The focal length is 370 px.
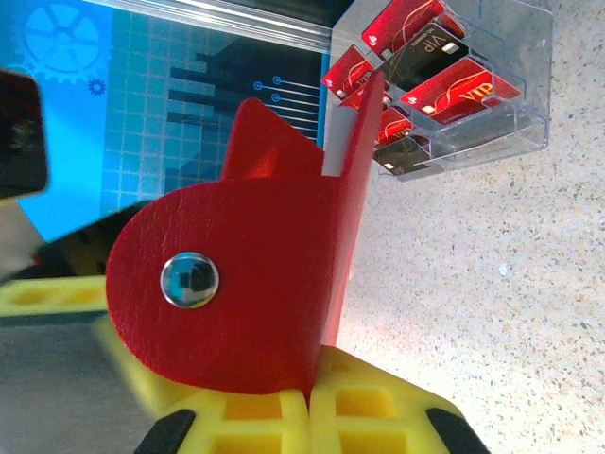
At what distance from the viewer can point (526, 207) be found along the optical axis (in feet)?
0.942

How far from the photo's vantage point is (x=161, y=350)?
6.8cm

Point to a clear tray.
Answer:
(510, 113)

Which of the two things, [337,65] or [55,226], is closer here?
[337,65]

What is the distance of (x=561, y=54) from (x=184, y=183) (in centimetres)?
62.2

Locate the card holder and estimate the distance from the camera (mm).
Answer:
(246, 283), 70 mm

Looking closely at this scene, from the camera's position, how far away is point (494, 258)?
1.026 feet

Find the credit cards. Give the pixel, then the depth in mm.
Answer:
(425, 66), 301 mm

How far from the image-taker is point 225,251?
2.78 inches

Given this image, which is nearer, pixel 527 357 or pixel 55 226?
pixel 527 357

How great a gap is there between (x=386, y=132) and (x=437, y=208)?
0.097 metres

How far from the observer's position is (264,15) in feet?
2.387

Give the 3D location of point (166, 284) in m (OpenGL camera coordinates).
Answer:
(-0.026, -0.010, -0.069)

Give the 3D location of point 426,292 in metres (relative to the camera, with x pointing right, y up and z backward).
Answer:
(0.132, -0.066, -0.397)

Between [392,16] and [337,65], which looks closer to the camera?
[392,16]

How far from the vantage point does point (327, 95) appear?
0.741 meters

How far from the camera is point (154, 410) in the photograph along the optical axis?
2.72 inches

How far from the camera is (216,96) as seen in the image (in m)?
0.737

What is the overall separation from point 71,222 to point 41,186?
0.618 meters

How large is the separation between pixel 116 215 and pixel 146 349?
131mm
